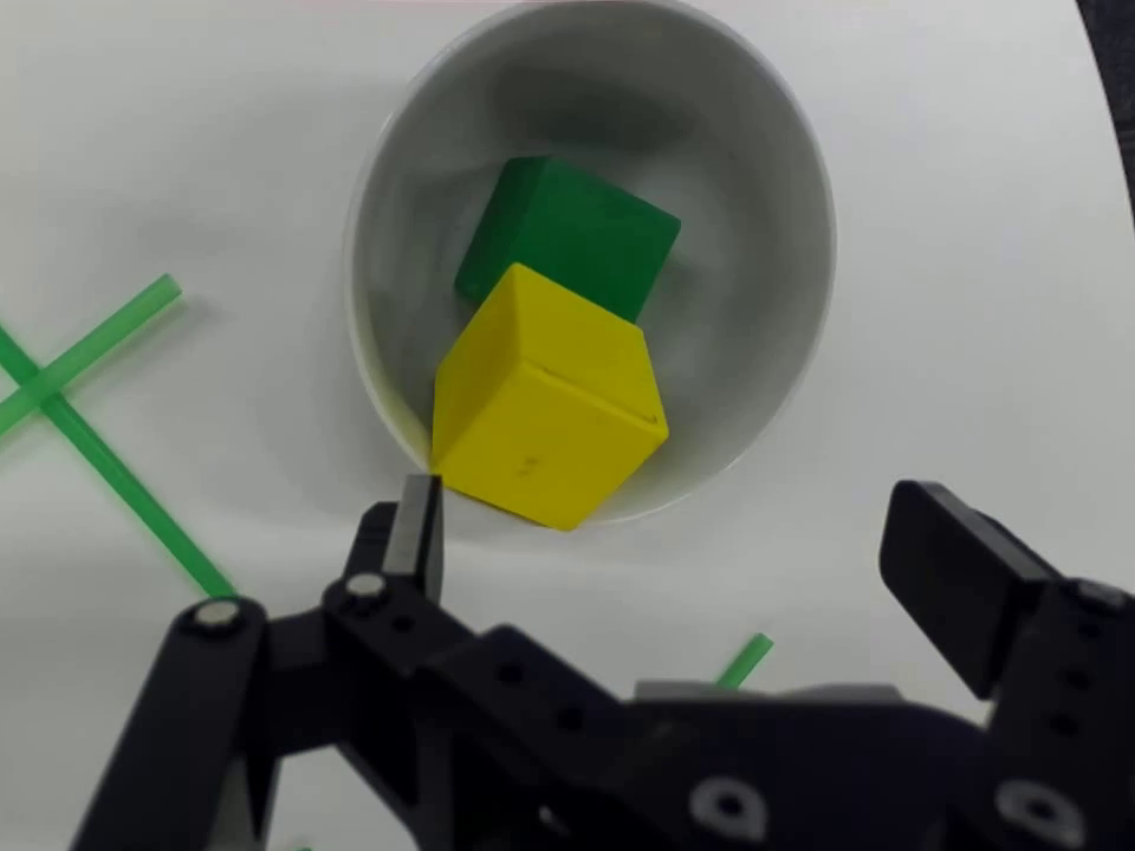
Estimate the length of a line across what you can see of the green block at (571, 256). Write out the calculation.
Physical size ≈ 6.6 cm
Edge pixels: (481, 217), (651, 292)
Size in pixels = √((651 − 481)² + (292 − 217)²) = 186 px
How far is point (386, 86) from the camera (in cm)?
28.1
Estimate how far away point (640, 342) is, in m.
0.248
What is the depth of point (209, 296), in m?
0.283
